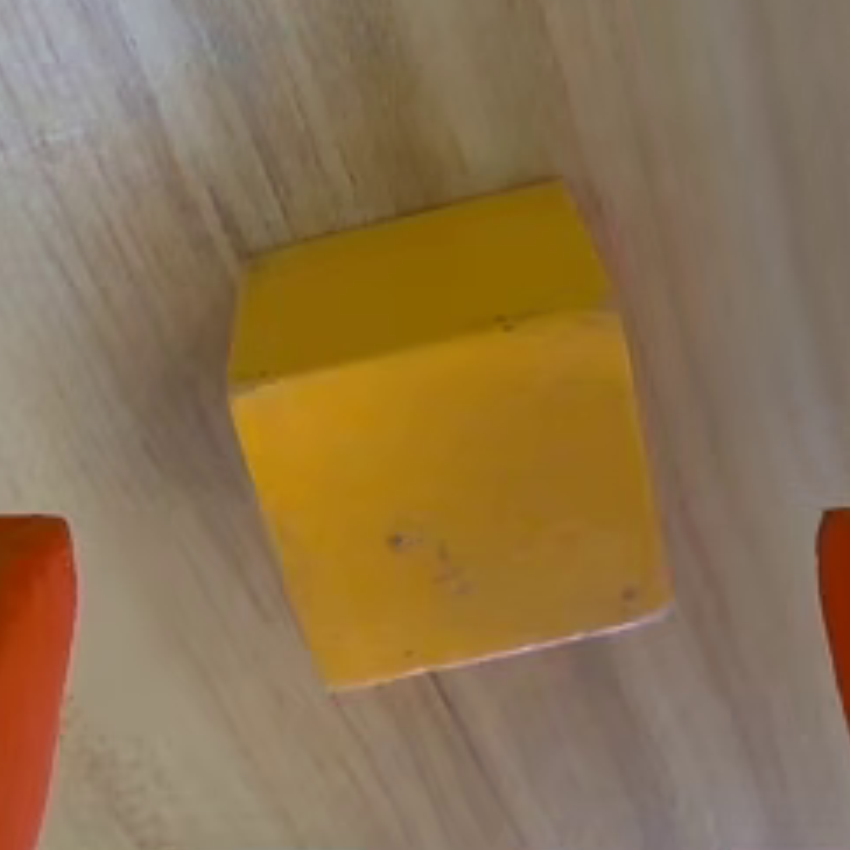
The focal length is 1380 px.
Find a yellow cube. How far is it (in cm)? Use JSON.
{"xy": [438, 435], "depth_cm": 14.0}
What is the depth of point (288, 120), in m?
0.16
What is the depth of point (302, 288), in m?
0.16
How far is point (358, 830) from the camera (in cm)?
21.8
